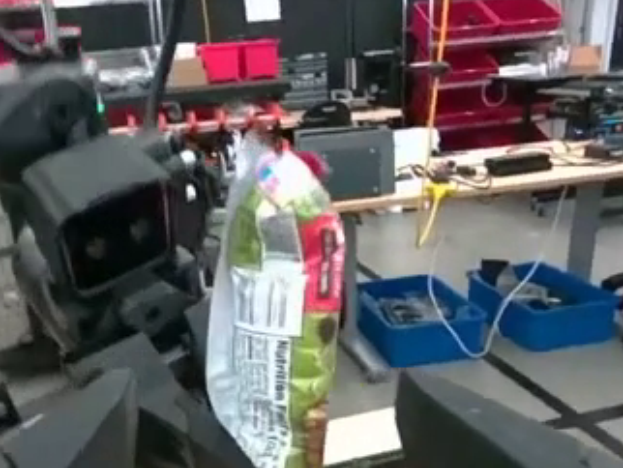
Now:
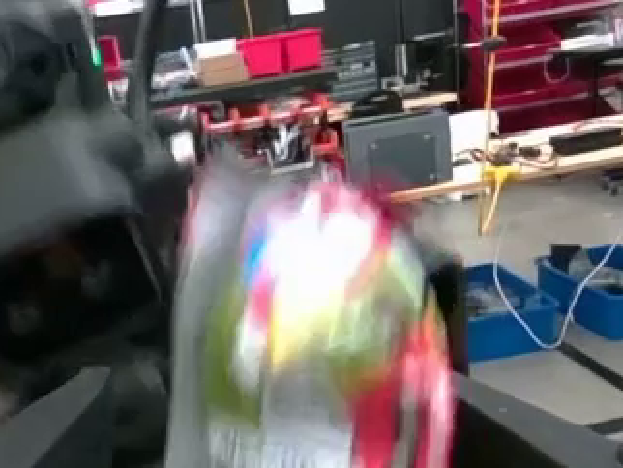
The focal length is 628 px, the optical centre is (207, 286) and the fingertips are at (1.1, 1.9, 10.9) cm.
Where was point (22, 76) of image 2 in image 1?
[51, 115]
